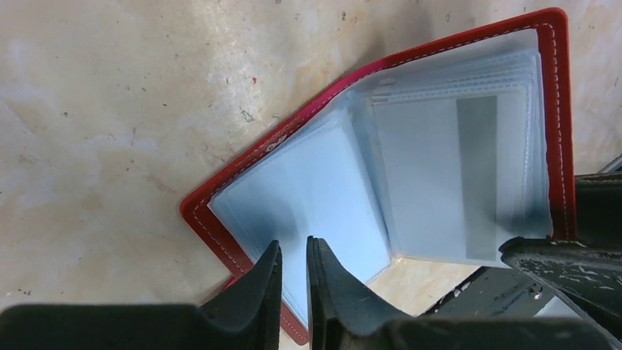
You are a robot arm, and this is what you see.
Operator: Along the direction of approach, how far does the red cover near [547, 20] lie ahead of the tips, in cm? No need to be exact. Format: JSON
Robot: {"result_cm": 3}
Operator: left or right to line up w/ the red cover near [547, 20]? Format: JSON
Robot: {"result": "right"}
